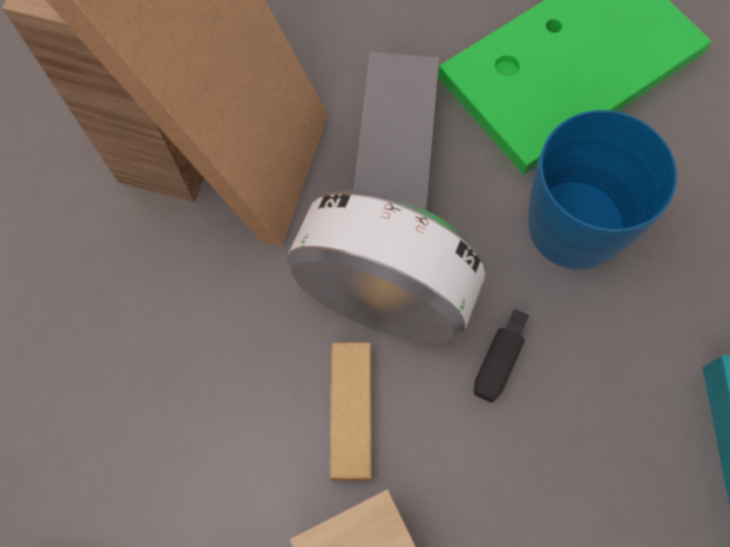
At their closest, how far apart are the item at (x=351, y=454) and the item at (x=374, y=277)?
Around 0.9 centimetres.
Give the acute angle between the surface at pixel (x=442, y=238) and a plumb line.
Around 61 deg.
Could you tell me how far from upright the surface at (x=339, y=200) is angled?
Around 54 deg.
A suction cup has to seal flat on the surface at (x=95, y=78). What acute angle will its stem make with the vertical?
Around 90 deg.
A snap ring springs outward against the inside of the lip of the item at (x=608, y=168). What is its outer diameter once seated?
Around 5.8 centimetres.
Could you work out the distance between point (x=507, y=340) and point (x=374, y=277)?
Around 9.2 centimetres.
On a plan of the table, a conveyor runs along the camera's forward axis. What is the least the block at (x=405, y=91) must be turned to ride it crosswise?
Around 84 deg.
